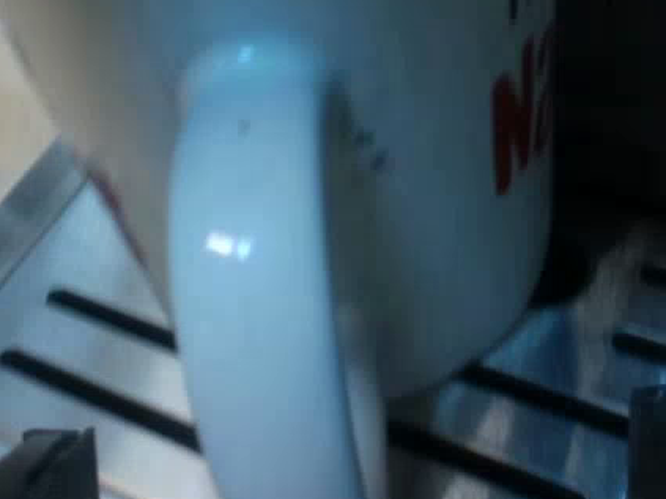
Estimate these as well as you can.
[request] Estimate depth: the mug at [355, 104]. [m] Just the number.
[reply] 0.115
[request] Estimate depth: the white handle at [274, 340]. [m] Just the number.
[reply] 0.091
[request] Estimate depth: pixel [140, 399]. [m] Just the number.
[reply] 0.180
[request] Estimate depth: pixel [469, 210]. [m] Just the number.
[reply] 0.140
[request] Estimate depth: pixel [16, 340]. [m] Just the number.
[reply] 0.194
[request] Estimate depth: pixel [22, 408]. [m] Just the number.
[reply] 0.184
